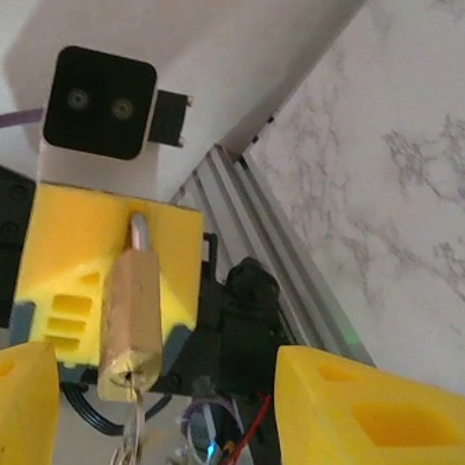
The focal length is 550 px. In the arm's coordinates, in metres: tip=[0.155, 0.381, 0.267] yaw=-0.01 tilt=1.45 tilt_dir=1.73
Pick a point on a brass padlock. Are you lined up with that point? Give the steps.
Brass padlock: pixel (130, 365)
Going straight down, the gripper lands: right of the picture
Offset right in the picture ≈ -0.015 m
Offset up in the picture ≈ 0.010 m
Picture right, in the arm's axes = (cos(yaw), sin(yaw)) = (cos(-0.01), sin(-0.01)) = (1.000, -0.010)
Picture up, in the arm's axes = (-sin(yaw), cos(yaw)) = (0.010, 1.000)
Move = offset right × picture right + offset up × picture up = -0.015 × (1.000, -0.010) + 0.010 × (0.010, 1.000) = (-0.015, 0.010) m
Target = tip + move = (0.155, 0.381) + (-0.015, 0.010) = (0.140, 0.391) m
Length of the move = √((-0.015)² + 0.010²) = 0.018 m
Lined up (within 0.02 m)? 0.018 < 0.02, so yes
